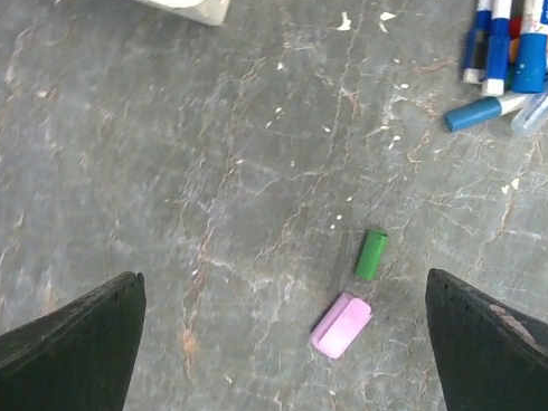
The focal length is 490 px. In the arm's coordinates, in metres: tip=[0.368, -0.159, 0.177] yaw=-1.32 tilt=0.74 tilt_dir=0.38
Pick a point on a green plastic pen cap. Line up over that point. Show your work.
Green plastic pen cap: at (375, 239)
Spot straight below the gripper: (315, 210)
Offset right in the picture ~ 0.038 m
Offset up in the picture ~ -0.017 m
Picture right, in the arm's axes = (cos(yaw), sin(yaw)) = (cos(-1.32), sin(-1.32)) = (0.248, -0.969)
Picture up, in the arm's axes = (-sin(yaw), cos(yaw)) = (0.969, 0.248)
Move = offset right * picture right + offset up * picture up = 0.038 * (0.248, -0.969) + (-0.017) * (0.969, 0.248) = (-0.007, -0.041) m
Goal = tip + move = (0.368, -0.159) + (-0.007, -0.041) = (0.361, -0.200) m
Distance to move = sqrt((-0.007)**2 + (-0.041)**2) = 0.042 m
Lined up to begin with (within 0.02 m)? 0.042 >= 0.02, so no
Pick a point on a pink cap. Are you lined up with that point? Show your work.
Pink cap: at (346, 318)
Spot straight below the gripper: (315, 210)
Offset right in the picture ~ 0.020 m
Offset up in the picture ~ -0.066 m
Picture right, in the arm's axes = (cos(yaw), sin(yaw)) = (cos(-1.32), sin(-1.32)) = (0.248, -0.969)
Picture up, in the arm's axes = (-sin(yaw), cos(yaw)) = (0.969, 0.248)
Move = offset right * picture right + offset up * picture up = 0.020 * (0.248, -0.969) + (-0.066) * (0.969, 0.248) = (-0.059, -0.036) m
Goal = tip + move = (0.368, -0.159) + (-0.059, -0.036) = (0.309, -0.195) m
Distance to move = sqrt((-0.059)**2 + (-0.036)**2) = 0.069 m
Lined up (within 0.02 m)? 0.069 >= 0.02, so no
